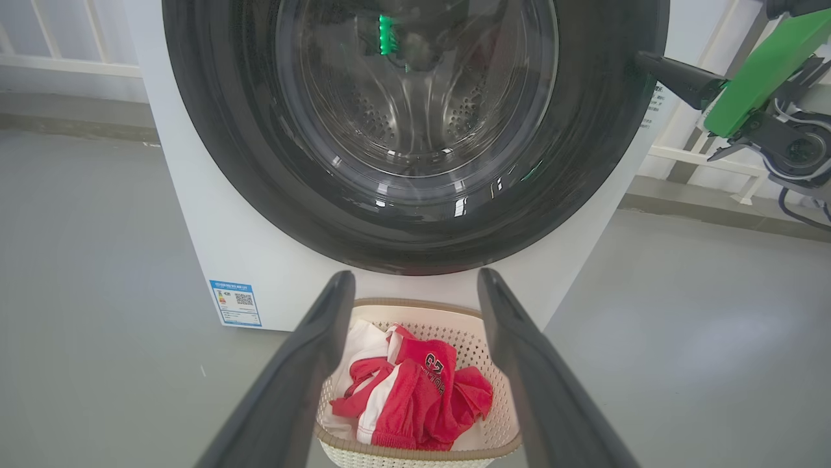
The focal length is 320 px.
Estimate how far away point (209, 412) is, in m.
0.446
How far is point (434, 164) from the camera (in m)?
0.403
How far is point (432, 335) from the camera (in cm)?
51.8
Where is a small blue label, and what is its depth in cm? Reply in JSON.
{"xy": [235, 299], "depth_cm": 50.6}
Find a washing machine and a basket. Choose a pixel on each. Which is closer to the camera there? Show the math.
Washing machine: pixel (408, 138), depth ≈ 39.3 cm
Basket: pixel (434, 320), depth ≈ 50.6 cm
Depths: 39.3 < 50.6
Answer: washing machine
